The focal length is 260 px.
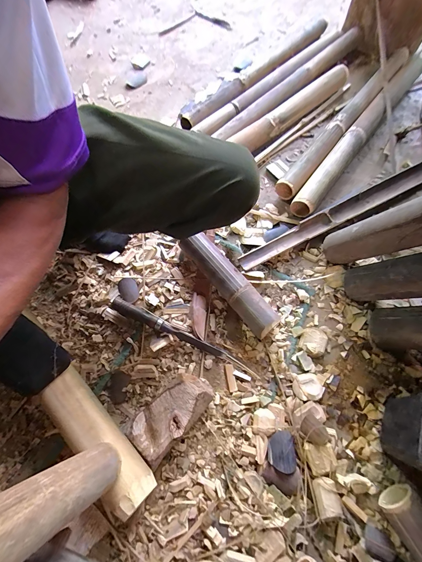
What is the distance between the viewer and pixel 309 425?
42.1 cm

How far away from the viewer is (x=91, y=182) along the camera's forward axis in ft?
1.263

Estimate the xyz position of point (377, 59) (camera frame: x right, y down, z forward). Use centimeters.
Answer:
(47.7, -63.4, 78.1)

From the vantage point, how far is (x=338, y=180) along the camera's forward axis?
2.069 ft

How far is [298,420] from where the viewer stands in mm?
434

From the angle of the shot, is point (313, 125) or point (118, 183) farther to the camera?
point (313, 125)

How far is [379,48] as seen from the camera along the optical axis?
74.1 cm

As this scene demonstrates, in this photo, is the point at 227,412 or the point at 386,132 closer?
the point at 227,412

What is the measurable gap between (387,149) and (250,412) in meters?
0.708

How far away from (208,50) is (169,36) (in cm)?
17.6

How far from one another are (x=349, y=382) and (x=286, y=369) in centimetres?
11.5

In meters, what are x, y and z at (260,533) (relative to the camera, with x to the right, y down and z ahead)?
(0.074, 0.381, 0.374)

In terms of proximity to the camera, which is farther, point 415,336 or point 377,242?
point 377,242

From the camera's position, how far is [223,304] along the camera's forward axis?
527 mm

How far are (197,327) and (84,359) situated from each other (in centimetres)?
22.7

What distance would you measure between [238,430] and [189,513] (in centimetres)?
14.1

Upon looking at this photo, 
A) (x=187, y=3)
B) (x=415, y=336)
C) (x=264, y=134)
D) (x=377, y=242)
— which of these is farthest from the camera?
(x=187, y=3)

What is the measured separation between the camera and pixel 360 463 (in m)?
0.413

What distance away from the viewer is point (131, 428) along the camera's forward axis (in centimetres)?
39.9

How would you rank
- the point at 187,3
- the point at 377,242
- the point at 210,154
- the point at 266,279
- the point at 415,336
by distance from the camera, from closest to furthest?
the point at 210,154
the point at 415,336
the point at 377,242
the point at 266,279
the point at 187,3

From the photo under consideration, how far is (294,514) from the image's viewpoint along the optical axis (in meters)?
0.380

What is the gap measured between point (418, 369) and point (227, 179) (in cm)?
47.3

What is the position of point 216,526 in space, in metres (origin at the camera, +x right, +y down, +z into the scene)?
(0.008, 0.374, 0.377)
